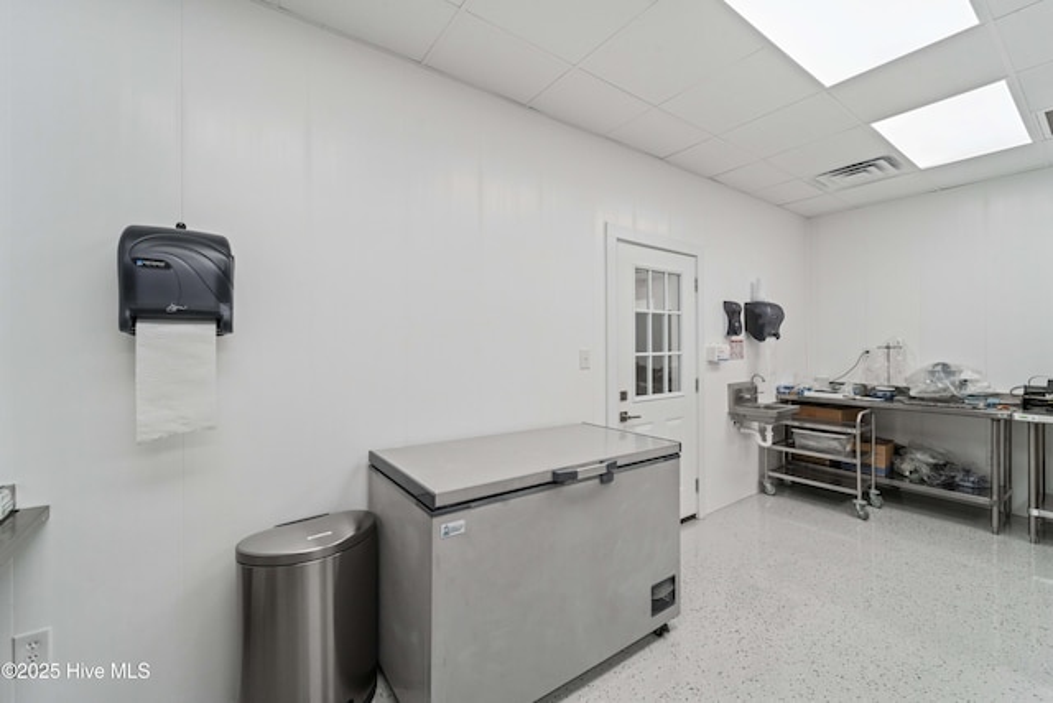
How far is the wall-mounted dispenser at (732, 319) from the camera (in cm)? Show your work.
Opposite edges: (731, 300), (734, 337)
True size ≈ 32.9 cm
Apparent size = √((734 − 731)² + (337 − 300)²) = 37 px
Focal length ≈ 420 px
Depth = focal length × true size ÷ apparent size = 420 × 32.9 ÷ 37 = 373.5 cm
